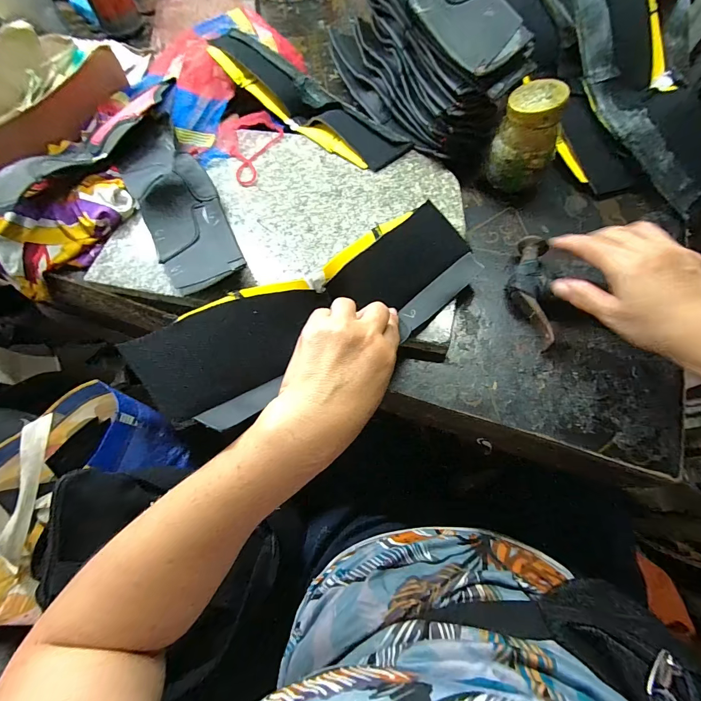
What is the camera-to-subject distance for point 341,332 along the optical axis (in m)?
0.243

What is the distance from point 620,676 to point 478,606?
103mm

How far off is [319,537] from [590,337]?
39.1 centimetres

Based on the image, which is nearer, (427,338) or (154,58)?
(427,338)

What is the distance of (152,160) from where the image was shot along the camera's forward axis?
0.449m

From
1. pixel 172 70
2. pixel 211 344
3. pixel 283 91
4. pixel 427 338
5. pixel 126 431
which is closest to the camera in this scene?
pixel 211 344

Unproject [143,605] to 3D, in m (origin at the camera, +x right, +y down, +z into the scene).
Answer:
(-0.130, 0.160, 0.213)

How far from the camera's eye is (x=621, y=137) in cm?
39.2

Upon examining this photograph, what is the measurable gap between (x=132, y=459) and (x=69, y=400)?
113mm

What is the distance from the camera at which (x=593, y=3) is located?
1.260ft

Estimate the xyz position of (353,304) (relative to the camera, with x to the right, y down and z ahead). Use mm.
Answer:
(3, -37, 280)

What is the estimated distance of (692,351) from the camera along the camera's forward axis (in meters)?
0.227

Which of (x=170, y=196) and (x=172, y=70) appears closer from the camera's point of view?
(x=170, y=196)

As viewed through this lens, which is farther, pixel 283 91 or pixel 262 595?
pixel 283 91

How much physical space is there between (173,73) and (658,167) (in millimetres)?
653

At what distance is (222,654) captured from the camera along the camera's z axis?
33.1cm

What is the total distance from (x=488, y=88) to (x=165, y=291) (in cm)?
40.8

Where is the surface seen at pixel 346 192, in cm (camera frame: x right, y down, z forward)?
(-0.4, -18.9, 41.4)

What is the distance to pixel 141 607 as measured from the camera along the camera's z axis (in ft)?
0.697

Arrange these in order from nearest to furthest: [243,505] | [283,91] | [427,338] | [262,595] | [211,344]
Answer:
[243,505] → [211,344] → [427,338] → [262,595] → [283,91]

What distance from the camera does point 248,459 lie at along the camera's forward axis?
8.38 inches

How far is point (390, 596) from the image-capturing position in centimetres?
30.1

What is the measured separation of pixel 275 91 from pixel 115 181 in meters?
0.237
